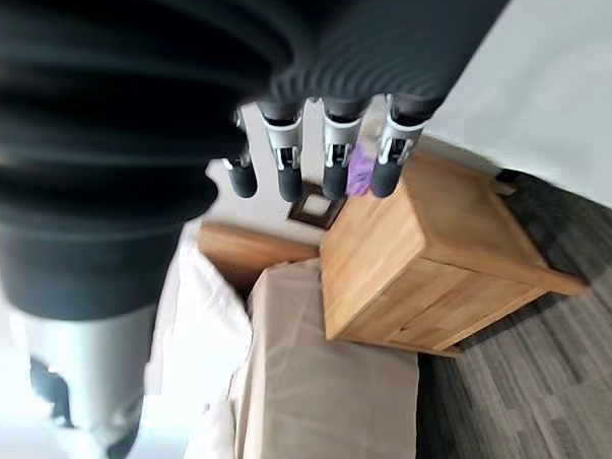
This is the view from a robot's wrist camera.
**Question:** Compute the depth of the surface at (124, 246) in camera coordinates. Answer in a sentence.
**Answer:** The surface at (124, 246) lies at roughly 5.5 centimeters from the camera.

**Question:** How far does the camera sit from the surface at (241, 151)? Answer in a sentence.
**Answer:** The z-distance from the camera to the surface at (241, 151) is 6.8 centimeters.

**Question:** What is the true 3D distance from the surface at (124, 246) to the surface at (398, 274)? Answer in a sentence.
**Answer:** The distance separating the surface at (124, 246) and the surface at (398, 274) is roughly 57.5 centimeters.

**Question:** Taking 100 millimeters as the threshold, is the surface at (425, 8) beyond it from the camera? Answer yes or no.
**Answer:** no

